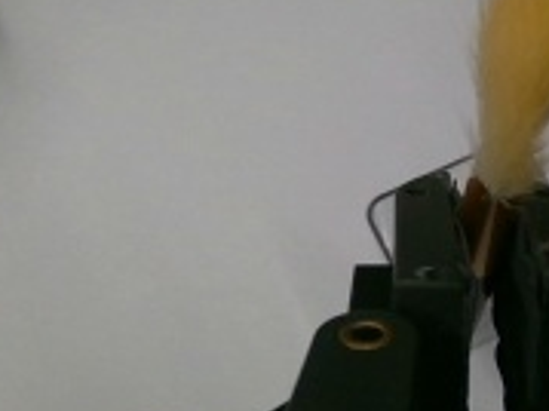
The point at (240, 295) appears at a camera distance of 33.8 centimeters.
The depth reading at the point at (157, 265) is 35.6 centimeters.
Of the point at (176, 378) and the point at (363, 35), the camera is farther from the point at (363, 35).
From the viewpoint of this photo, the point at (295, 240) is 34.2 centimeters away.
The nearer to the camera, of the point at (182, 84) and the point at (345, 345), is the point at (345, 345).
